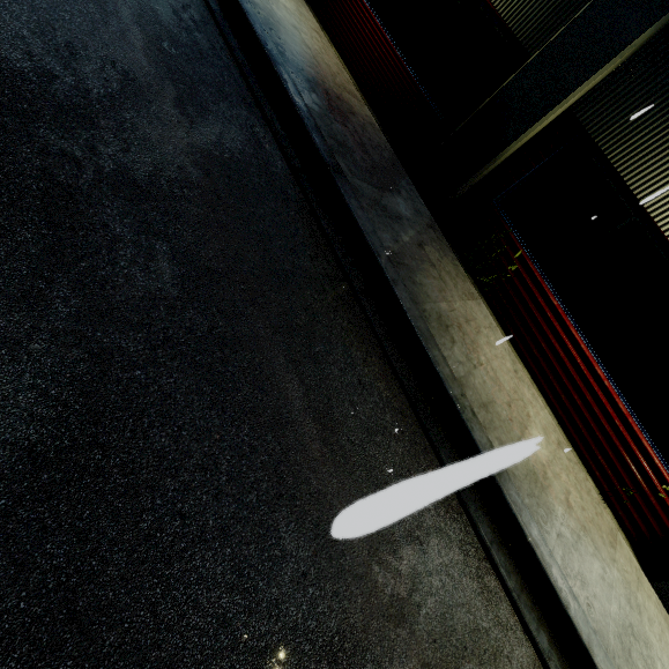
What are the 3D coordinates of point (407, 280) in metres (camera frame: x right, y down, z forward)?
(0.93, -0.68, 4.73)

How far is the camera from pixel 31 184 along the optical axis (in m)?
2.30

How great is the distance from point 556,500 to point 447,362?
7.43ft

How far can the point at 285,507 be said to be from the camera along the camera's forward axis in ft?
7.73

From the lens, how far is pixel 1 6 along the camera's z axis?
2.85 m

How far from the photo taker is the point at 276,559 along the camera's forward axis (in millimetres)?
2151

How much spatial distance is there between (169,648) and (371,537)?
4.84 feet

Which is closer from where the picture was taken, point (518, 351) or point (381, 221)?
point (381, 221)

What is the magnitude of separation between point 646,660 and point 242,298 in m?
5.94

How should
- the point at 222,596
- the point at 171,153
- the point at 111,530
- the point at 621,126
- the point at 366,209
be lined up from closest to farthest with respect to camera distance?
1. the point at 111,530
2. the point at 222,596
3. the point at 171,153
4. the point at 366,209
5. the point at 621,126

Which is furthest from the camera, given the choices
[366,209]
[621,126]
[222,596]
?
[621,126]

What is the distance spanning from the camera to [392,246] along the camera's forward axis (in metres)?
4.94

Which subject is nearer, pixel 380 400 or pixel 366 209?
pixel 380 400

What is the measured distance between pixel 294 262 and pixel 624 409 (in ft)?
18.7

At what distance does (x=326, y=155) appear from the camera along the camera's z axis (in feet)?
16.0

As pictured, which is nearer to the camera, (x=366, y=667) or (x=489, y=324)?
(x=366, y=667)

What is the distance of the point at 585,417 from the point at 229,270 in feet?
20.4

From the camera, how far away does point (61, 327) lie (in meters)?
2.01

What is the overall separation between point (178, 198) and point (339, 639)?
3.36 metres

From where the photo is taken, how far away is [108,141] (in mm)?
2887

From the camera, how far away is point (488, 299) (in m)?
6.95

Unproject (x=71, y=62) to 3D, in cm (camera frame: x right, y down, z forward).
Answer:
(-211, -217, 304)

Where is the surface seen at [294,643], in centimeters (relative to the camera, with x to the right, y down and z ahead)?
(-22, 170, 199)
